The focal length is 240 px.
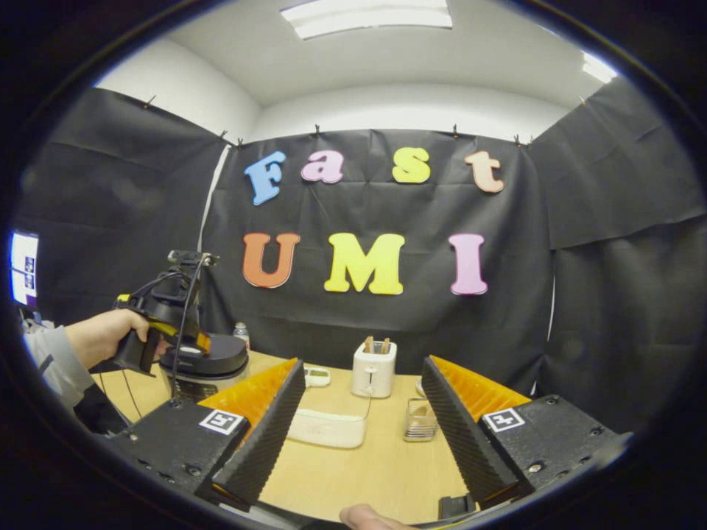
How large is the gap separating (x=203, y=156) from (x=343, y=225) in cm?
119.0

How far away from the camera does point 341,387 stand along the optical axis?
67.9 centimetres

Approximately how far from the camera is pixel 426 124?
121.5 cm

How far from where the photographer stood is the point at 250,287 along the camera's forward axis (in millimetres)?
1107

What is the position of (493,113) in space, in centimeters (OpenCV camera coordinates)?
(102.7, -128.9, 115.7)

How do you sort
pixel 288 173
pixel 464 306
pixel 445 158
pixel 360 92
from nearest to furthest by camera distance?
pixel 464 306
pixel 445 158
pixel 288 173
pixel 360 92

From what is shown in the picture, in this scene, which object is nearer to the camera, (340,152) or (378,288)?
(378,288)

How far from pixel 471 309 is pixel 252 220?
3.974ft

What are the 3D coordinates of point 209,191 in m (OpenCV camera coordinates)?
(-0.966, -0.562, 1.296)

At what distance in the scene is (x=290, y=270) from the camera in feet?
3.656

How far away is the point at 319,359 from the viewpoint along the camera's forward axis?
0.996 meters

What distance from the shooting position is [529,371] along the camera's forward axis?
0.782 meters

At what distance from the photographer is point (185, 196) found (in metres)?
1.146

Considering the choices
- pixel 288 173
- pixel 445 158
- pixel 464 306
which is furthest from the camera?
pixel 288 173

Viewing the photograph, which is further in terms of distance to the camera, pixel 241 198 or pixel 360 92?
pixel 360 92

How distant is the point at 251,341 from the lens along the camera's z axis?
104.8 centimetres

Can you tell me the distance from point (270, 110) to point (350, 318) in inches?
77.26

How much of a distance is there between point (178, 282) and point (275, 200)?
976 mm

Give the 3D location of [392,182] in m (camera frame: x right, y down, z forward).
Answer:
(0.196, -0.481, 1.124)

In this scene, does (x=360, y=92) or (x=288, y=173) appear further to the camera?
(x=360, y=92)

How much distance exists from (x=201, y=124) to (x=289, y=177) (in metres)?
1.030

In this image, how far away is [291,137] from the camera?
50.68 inches

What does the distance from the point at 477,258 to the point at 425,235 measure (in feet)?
0.893
